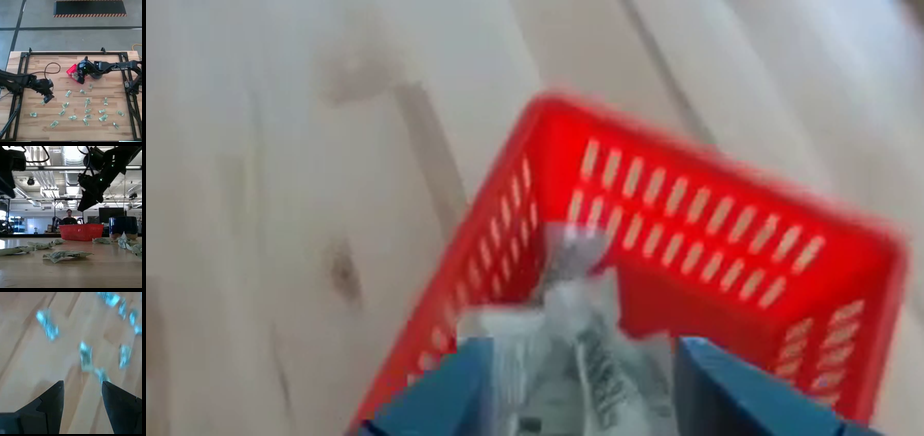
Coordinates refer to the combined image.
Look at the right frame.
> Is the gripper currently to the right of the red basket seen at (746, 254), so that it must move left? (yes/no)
no
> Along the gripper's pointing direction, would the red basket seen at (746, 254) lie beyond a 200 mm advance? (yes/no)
no
